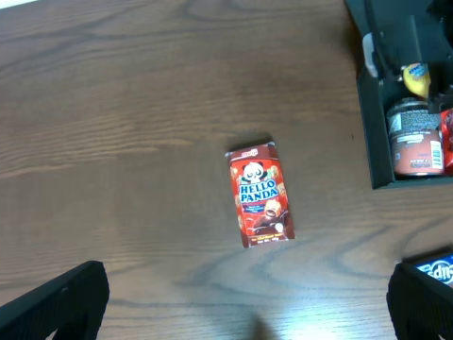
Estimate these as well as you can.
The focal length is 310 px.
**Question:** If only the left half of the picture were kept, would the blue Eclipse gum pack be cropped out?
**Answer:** Yes.

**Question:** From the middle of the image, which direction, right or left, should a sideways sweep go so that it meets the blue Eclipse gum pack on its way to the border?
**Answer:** Right.

